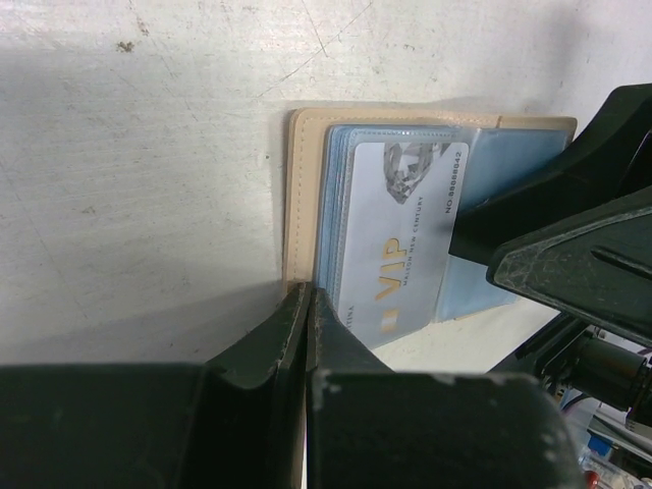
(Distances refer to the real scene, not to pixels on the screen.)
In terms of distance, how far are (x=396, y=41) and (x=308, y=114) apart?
52 millimetres

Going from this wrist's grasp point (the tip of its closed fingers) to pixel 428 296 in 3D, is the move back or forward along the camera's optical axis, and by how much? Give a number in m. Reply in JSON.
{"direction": "forward", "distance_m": 0.036}

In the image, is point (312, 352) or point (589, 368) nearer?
point (312, 352)

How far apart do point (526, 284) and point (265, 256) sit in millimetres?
89

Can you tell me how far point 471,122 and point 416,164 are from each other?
0.181ft

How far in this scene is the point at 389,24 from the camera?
145mm

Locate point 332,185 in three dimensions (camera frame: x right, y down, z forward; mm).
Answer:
(3, -22, 138)

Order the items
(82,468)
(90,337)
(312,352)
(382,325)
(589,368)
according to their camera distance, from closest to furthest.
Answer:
(82,468) → (312,352) → (90,337) → (382,325) → (589,368)

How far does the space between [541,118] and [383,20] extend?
0.100 meters

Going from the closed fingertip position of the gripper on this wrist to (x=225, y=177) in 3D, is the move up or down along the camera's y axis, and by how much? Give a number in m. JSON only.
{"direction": "up", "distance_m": 0.039}

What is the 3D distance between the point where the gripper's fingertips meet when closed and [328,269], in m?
0.012

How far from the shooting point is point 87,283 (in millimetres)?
104

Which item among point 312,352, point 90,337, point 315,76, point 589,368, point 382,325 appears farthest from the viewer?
point 589,368

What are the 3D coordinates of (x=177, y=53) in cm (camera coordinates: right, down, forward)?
(-3.7, -5.0, 10.2)

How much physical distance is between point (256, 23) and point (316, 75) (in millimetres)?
26

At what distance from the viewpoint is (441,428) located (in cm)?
3.1

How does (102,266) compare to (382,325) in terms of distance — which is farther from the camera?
(382,325)

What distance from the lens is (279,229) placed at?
0.456ft

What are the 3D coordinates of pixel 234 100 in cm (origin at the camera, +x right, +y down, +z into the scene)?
(-2.6, -4.3, 11.5)

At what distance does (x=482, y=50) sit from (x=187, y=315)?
0.173 m

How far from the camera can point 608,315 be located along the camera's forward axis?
0.141 metres

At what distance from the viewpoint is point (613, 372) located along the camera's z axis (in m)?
0.399

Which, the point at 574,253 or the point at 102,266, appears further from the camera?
the point at 574,253

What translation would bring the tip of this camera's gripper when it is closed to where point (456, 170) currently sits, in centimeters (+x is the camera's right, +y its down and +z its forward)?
(5.9, -4.9, 1.4)

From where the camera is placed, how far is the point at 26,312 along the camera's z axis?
0.317 ft

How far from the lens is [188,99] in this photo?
0.107m

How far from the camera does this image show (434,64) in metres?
0.167
